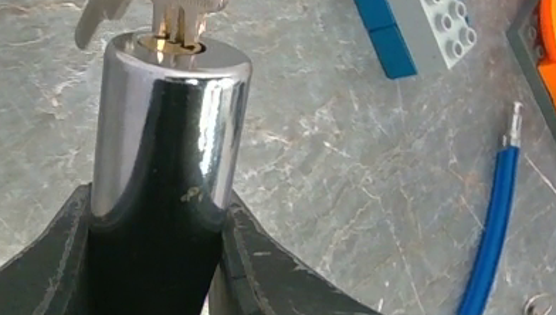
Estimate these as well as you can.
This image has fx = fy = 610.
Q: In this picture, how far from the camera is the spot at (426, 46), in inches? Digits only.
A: 13.7
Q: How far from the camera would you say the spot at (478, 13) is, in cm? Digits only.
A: 44.8
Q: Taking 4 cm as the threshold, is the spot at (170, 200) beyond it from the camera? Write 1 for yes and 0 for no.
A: 1
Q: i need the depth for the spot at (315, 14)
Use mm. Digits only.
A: 335
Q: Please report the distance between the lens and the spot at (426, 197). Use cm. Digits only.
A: 39.9
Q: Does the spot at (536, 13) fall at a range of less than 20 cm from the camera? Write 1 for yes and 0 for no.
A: 0
